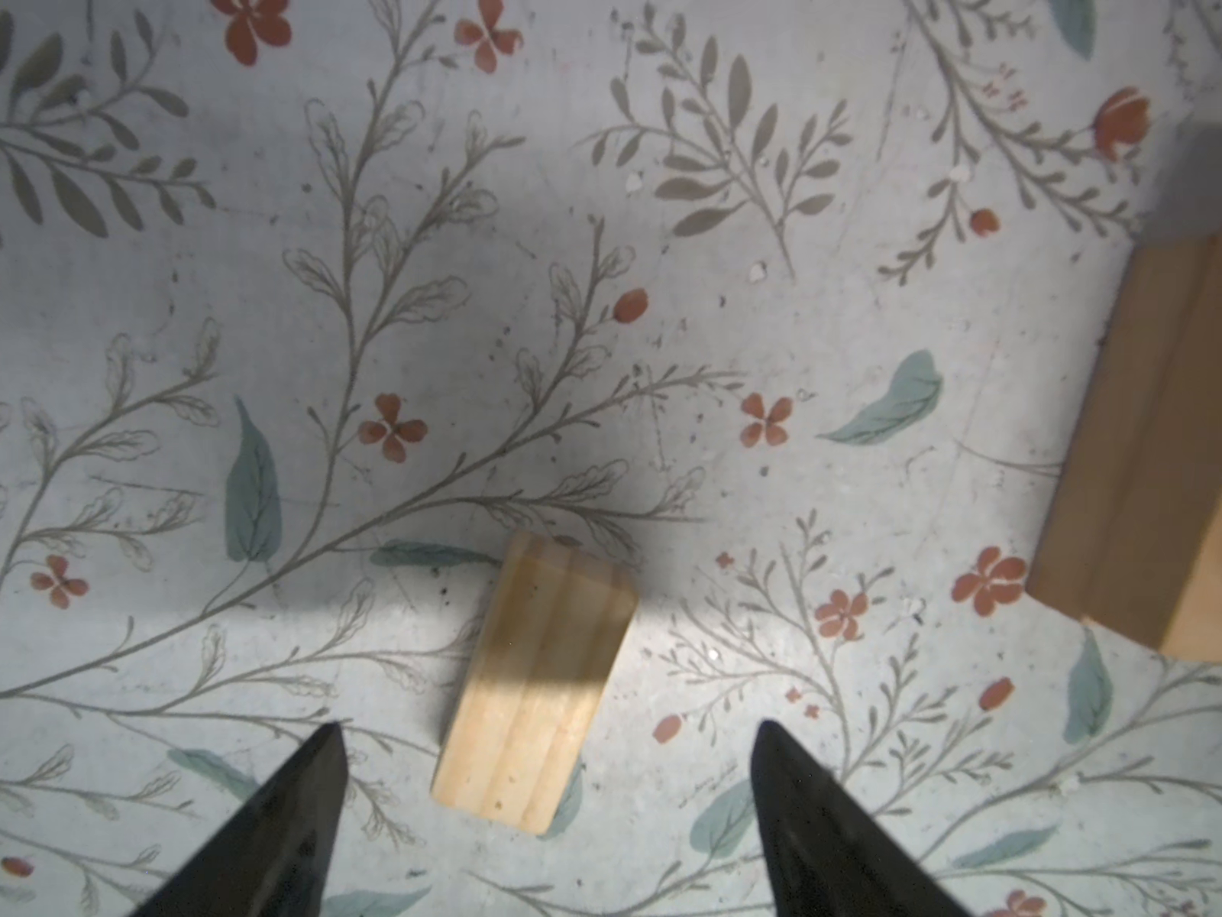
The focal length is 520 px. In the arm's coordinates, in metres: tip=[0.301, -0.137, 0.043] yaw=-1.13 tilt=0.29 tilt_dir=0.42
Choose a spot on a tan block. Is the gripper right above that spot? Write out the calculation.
Tan block: pixel (536, 682)
Where the gripper would land: (542, 693)
Gap right in the image ≈ -0.001 m
Gap up in the image ≈ 0.003 m
Image right, in the arm's axes = (cos(yaw), sin(yaw)) = (cos(-1.13), sin(-1.13)) = (0.427, -0.904)
Image up, in the arm's axes = (-sin(yaw), cos(yaw)) = (0.904, 0.427)
Move = gap right * image right + gap up * image up = -0.001 * (0.427, -0.904) + 0.003 * (0.904, 0.427) = (0.002, 0.002) m
New position = tip + move = (0.301, -0.137) + (0.002, 0.002) = (0.303, -0.135) m
Distance to move = sqrt(0.002^2 + 0.002^2) = 0.003 m
Lined up (within 0.02 m)? 0.003 < 0.02, so yes
